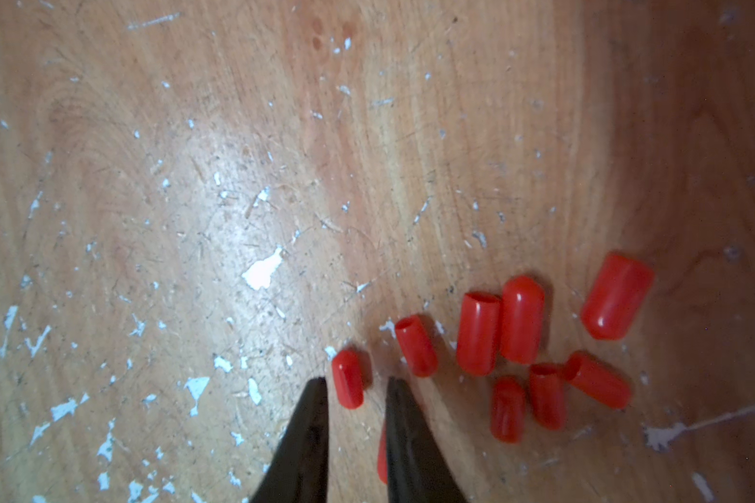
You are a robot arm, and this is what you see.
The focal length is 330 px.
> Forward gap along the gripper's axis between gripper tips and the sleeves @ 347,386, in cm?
About 1.3 centimetres, forward only.
